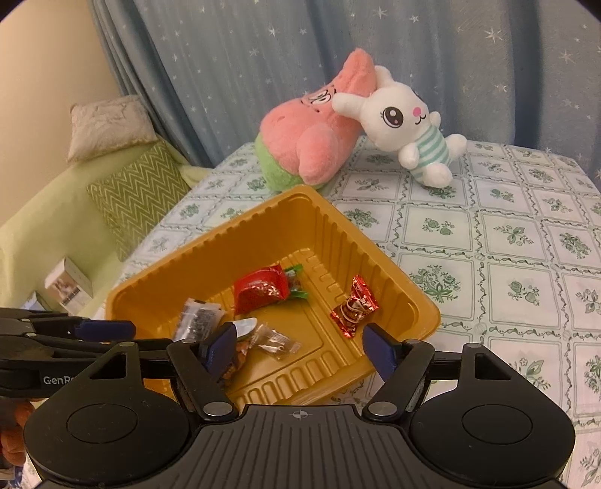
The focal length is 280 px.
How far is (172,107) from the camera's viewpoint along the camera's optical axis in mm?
1048

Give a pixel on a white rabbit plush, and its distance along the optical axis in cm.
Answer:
(406,128), 31.6 cm

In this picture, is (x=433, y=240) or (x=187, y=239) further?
(x=187, y=239)

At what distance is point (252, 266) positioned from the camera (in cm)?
32.0

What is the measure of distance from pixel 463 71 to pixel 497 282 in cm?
43.7

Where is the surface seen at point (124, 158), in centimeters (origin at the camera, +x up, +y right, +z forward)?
(44.4, -76.4, 99.5)

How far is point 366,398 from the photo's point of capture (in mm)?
204

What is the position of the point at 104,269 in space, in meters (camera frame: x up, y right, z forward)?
(-0.043, -0.871, 1.031)

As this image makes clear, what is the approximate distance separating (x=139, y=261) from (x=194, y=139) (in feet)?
3.260

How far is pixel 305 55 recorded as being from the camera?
60.8 centimetres

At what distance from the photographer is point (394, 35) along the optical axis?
441mm

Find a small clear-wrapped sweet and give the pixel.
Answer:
(276, 340)

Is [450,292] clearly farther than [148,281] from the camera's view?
No

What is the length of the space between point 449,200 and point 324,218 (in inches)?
7.69

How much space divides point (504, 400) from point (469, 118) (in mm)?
593

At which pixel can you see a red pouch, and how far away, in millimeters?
(261, 290), 271 millimeters

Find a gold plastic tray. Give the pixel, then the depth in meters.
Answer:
(406,297), 0.189 meters

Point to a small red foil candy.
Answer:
(353, 310)

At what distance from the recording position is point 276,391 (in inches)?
8.86

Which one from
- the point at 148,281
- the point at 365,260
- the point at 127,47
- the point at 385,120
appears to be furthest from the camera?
the point at 127,47

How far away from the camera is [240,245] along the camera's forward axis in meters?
0.305

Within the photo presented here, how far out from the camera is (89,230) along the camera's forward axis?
0.965 m

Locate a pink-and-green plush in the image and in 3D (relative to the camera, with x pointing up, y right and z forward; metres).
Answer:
[312, 143], at (0.143, 0.015, 0.324)
